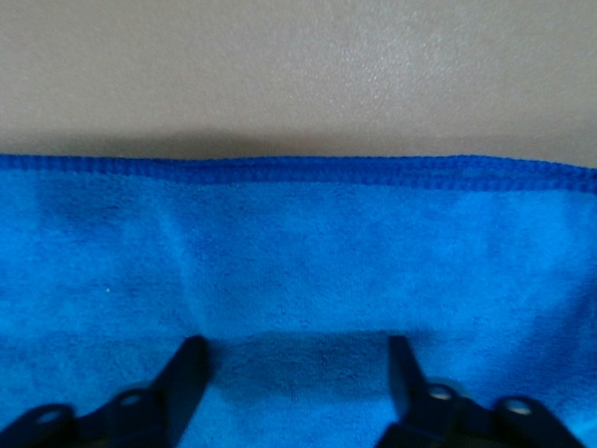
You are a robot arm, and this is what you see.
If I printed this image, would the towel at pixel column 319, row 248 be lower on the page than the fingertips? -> no
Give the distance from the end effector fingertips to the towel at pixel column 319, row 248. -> 5.2 cm
